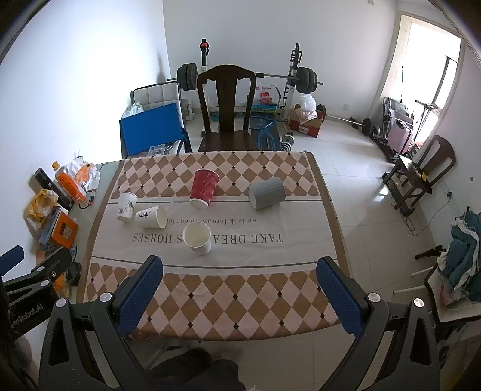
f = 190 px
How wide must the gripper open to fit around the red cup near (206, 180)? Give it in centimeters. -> ~7.4 centimeters
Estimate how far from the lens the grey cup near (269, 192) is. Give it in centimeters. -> ~56.0 centimeters
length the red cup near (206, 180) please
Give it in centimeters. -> ~12.7 centimeters
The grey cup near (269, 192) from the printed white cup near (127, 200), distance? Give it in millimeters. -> ~473 millimeters
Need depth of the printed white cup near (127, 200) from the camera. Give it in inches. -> ~21.7 inches
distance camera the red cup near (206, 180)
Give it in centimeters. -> ~58.5 centimeters
